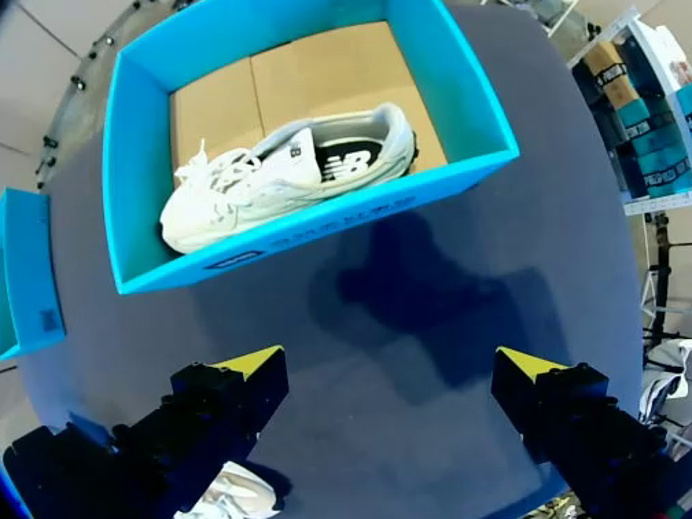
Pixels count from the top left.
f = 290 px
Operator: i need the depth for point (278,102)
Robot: 33.5 cm
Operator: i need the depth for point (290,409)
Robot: 34.2 cm
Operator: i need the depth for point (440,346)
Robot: 33.4 cm
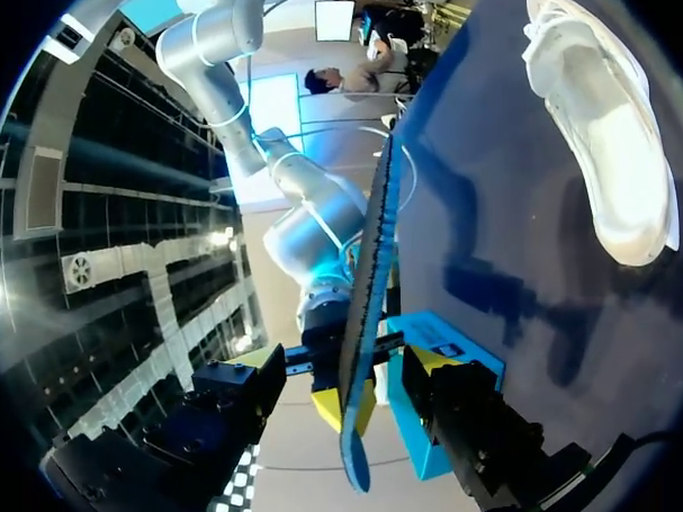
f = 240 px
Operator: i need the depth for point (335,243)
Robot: 37.2 cm
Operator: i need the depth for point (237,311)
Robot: 670.3 cm
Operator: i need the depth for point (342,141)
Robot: 195.4 cm
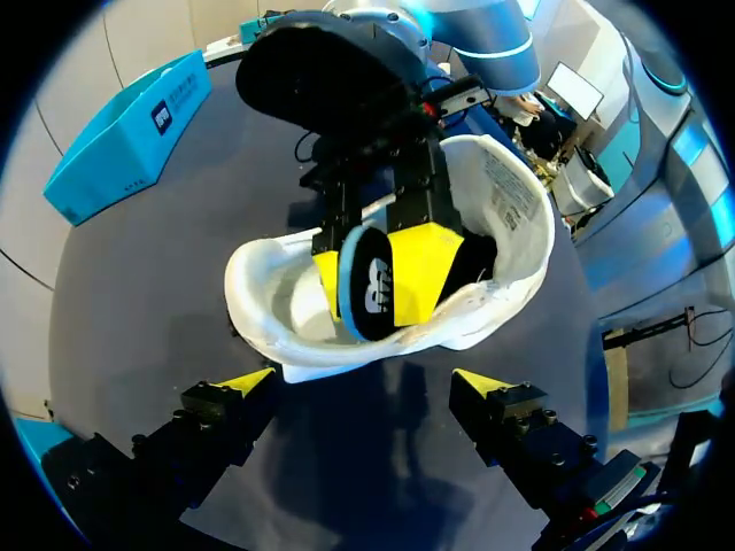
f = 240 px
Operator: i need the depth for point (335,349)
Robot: 11.6 cm
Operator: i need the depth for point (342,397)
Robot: 18.5 cm
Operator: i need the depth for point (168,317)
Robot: 19.0 cm
